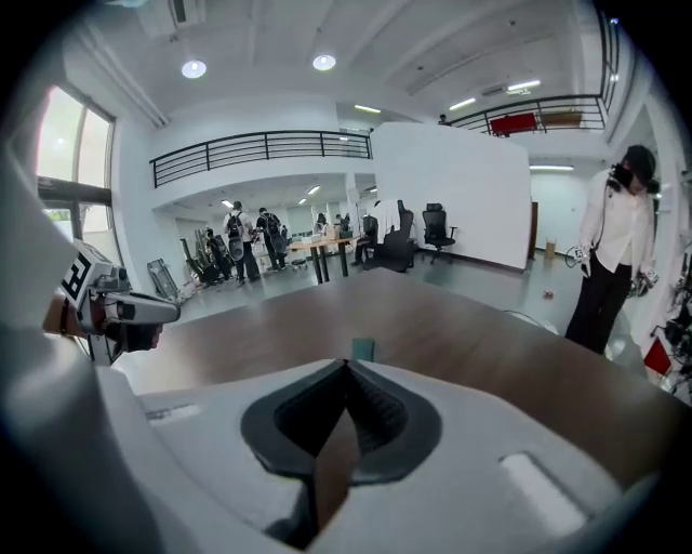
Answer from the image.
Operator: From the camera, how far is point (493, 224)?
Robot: 2.148 metres.
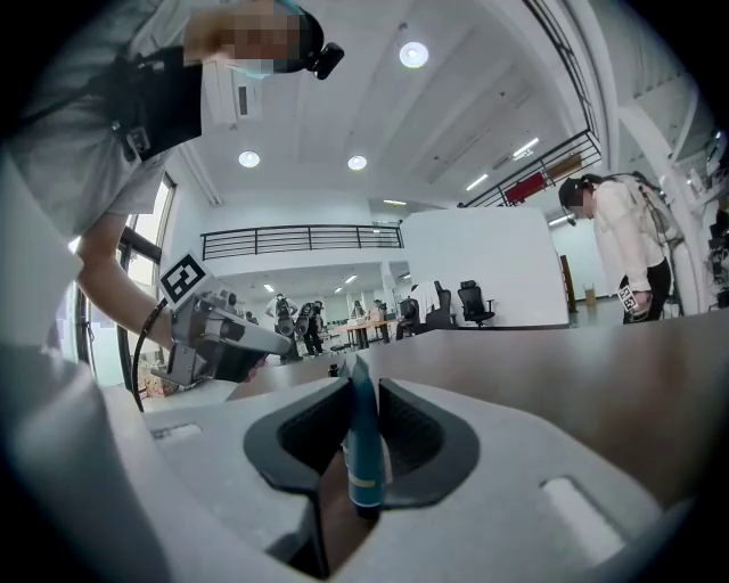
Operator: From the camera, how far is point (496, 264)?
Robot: 2.832 metres.
